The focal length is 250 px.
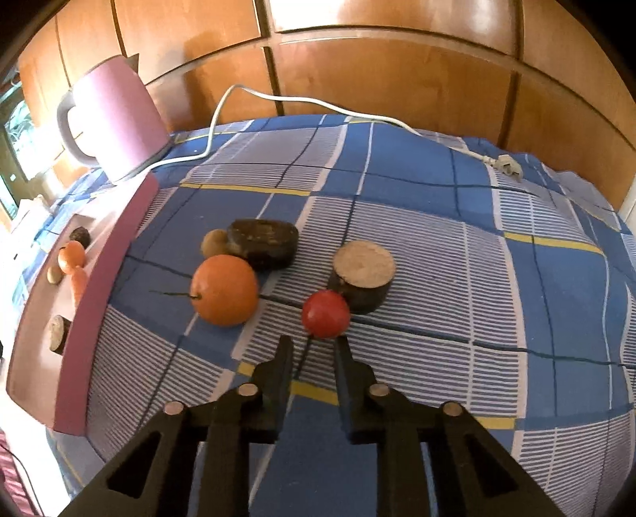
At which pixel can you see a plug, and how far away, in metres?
[507, 166], 0.191 metres

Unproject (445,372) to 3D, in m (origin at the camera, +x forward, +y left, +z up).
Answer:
(0.110, -0.071, -0.050)

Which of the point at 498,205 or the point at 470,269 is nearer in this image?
the point at 470,269

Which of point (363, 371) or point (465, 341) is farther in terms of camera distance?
point (465, 341)

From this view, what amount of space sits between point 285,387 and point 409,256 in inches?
4.71

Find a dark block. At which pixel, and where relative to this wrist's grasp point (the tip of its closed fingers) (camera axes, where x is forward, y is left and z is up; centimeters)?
[263, 243], offset (1.6, 3.1, 5.7)

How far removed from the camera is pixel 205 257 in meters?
0.16

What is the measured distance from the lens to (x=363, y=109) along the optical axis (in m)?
0.31

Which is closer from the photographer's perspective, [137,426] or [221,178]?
[137,426]

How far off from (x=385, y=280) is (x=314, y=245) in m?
0.07

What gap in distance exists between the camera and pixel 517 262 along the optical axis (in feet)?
0.47

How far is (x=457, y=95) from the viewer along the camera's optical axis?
235 millimetres

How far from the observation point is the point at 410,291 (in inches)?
5.57

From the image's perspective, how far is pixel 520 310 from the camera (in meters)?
0.12

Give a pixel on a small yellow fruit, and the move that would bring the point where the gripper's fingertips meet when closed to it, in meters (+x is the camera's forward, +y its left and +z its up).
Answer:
[213,241], offset (0.027, 0.069, 0.061)

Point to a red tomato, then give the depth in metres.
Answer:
(326, 313), 0.116 metres

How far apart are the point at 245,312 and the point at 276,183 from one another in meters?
0.15

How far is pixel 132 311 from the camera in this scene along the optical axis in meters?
0.15

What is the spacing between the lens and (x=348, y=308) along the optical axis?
124 mm

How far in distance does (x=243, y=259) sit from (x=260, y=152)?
19.9cm

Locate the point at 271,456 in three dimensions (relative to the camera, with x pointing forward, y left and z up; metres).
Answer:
(0.093, 0.020, -0.086)
